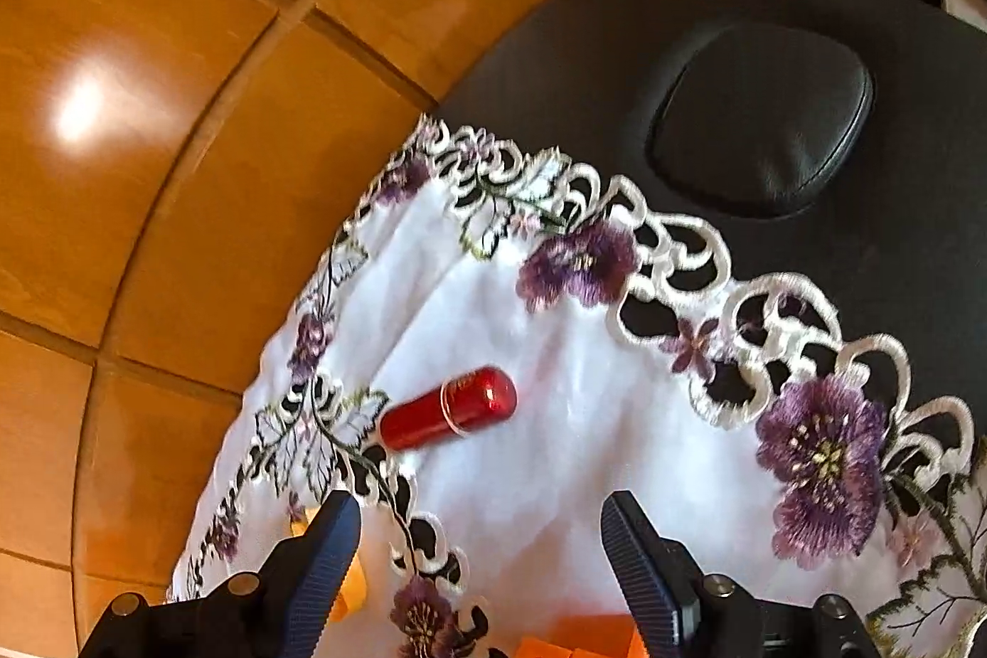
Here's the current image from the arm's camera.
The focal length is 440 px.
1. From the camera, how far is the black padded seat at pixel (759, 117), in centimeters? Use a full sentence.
From where the picture was taken, the black padded seat at pixel (759, 117) is about 15.1 centimeters away.
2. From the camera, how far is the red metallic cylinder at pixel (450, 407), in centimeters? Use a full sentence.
From where the picture was taken, the red metallic cylinder at pixel (450, 407) is about 18.7 centimeters away.
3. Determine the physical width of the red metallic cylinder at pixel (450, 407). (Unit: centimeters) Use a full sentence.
The breadth of the red metallic cylinder at pixel (450, 407) is about 2.3 centimeters.
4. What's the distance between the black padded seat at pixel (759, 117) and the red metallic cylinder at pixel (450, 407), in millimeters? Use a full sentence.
Measured point to point, the black padded seat at pixel (759, 117) and the red metallic cylinder at pixel (450, 407) are 207 millimeters apart.
